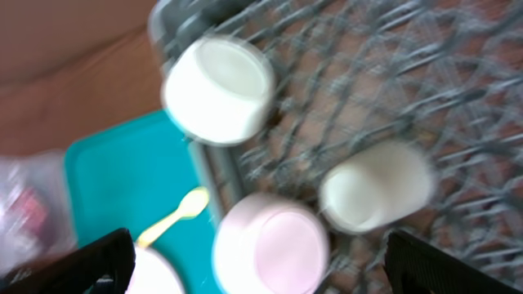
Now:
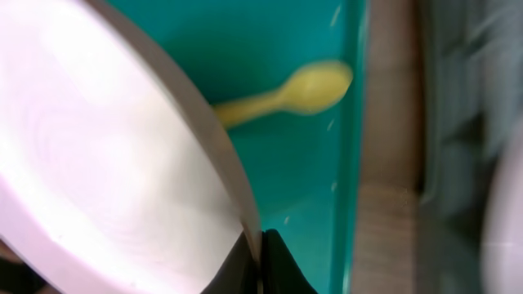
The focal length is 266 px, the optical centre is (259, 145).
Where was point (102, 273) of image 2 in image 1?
out of view
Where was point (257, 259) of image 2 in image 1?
on the gripper
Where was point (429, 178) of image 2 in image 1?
hidden
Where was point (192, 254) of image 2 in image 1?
out of view
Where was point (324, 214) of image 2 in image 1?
hidden
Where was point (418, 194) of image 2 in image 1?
hidden
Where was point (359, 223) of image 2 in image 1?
hidden
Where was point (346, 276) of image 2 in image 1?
out of view
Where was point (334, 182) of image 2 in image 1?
hidden
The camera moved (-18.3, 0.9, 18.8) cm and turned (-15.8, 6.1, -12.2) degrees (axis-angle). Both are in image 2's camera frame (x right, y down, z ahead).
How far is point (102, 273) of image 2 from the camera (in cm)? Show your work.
Same point in image 1: out of view, so can't triangulate
Depth ≈ 14.7 cm
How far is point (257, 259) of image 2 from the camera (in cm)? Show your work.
Same point in image 1: it moves with the camera, so can't triangulate
Depth ≈ 7.6 cm
